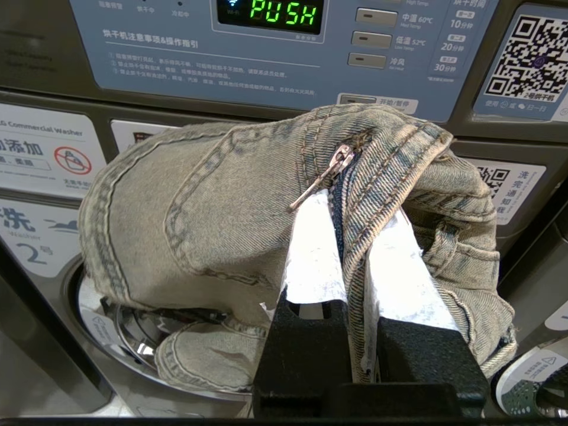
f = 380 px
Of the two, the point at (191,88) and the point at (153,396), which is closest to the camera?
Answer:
The point at (191,88).
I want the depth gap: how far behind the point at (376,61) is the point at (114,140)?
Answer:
by 7.9 centimeters
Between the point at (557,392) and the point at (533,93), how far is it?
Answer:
Roughly 67.4 centimeters in a straight line.
